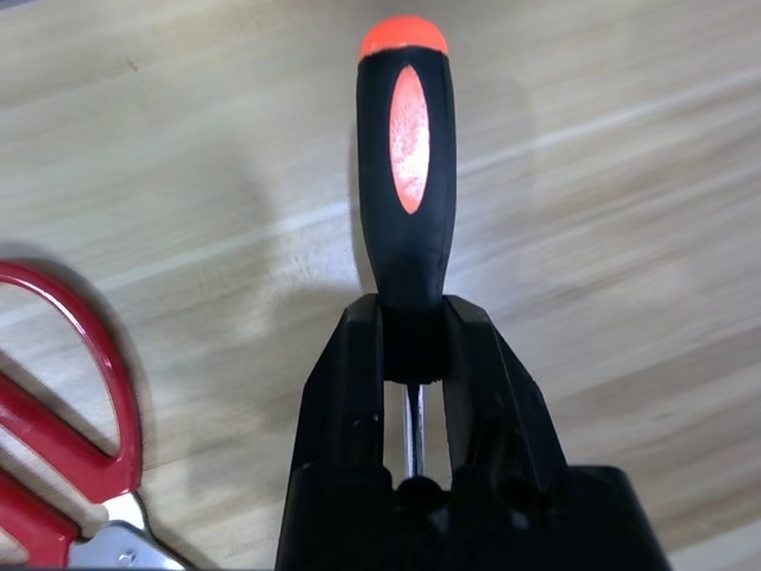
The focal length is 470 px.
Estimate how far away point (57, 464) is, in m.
0.139
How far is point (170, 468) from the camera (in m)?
0.143
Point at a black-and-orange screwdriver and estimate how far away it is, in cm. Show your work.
Pixel: (404, 179)
Opposite edges: (360, 181), (456, 178)
Size in the image = √((456 − 360)² + (181 − 178)²) = 96 px
Real size ≈ 2.3 cm
Distance = focal length × real size / size in the image = 470 × 2.3 / 96 = 11.3 cm
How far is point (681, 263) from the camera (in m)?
0.148
